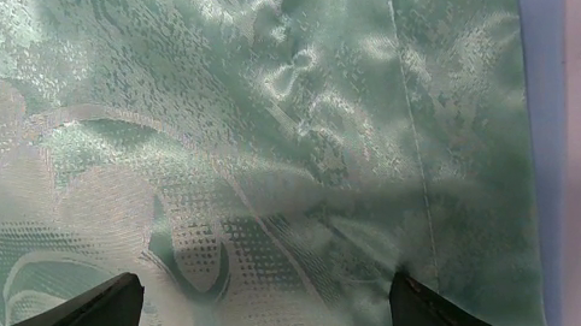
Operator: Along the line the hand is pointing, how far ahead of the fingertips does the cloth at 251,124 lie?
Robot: 3.2cm.
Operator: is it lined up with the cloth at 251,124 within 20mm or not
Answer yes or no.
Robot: No.
